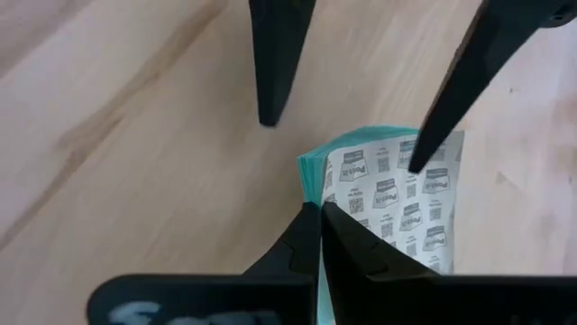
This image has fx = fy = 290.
1. What's the distance to pixel (x=66, y=235) from the camera position?
12.4 centimetres
2. From the camera, how far is pixel (x=424, y=50)?
23.1 centimetres
3. What is the distance between the camera and pixel (x=343, y=68)?
19.7 centimetres
4. depth from camera for pixel (x=72, y=199)
12.7 centimetres
5. Say the depth of pixel (x=417, y=98).
21.8 centimetres
